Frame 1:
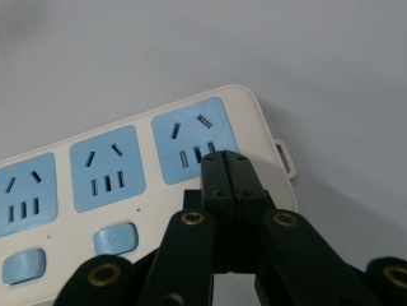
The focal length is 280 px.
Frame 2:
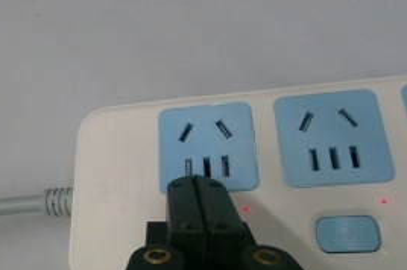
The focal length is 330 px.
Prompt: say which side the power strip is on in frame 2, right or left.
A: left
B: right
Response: B

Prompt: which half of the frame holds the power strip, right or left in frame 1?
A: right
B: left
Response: B

